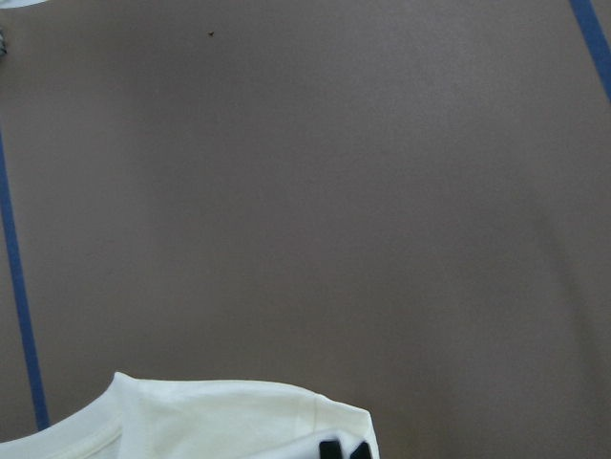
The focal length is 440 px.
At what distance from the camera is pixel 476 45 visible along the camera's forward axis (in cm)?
26.2

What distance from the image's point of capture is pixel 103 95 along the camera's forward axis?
1.044 ft

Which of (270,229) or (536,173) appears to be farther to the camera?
(270,229)

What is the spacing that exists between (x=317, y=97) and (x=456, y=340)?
169 millimetres

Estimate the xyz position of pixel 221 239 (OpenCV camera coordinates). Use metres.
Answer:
(-0.055, 0.007, 0.286)

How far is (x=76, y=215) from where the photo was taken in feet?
1.026

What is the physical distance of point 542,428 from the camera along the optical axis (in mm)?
233

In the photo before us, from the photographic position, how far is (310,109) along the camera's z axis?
0.281 metres

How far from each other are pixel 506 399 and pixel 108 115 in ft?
1.028

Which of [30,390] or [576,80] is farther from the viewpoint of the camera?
[30,390]

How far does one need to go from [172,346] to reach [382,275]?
143 mm

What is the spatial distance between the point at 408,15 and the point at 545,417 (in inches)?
9.58

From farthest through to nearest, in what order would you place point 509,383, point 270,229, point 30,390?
point 30,390 > point 270,229 > point 509,383

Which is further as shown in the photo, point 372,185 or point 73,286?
point 73,286

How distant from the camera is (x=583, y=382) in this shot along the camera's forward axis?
23.1 centimetres

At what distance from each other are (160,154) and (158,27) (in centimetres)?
9.3

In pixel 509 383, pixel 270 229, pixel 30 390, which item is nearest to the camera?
pixel 509 383

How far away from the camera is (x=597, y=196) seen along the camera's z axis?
0.783ft

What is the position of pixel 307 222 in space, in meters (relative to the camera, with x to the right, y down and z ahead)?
(0.001, -0.004, 0.274)

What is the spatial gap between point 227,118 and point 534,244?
0.202 m

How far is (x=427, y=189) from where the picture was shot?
0.260 m

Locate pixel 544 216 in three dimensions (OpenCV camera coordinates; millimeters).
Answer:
(131, -6, 244)

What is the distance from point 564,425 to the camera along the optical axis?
23.1cm
